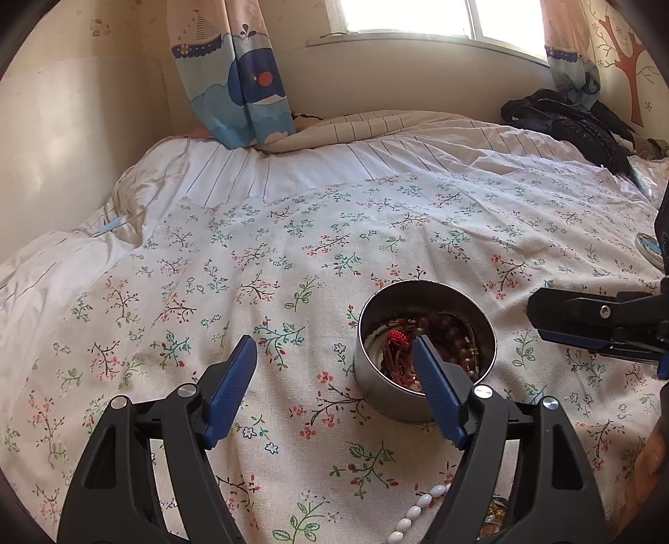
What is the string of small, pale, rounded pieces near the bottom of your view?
It is a strand of white beads.

Guess how far the surface at (494, 164) is from the lens.
It's 48.1 cm away.

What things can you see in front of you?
Bed, metal container, beads, curtains, window, dark cloth

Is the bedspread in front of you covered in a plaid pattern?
No, it has a floral pattern.

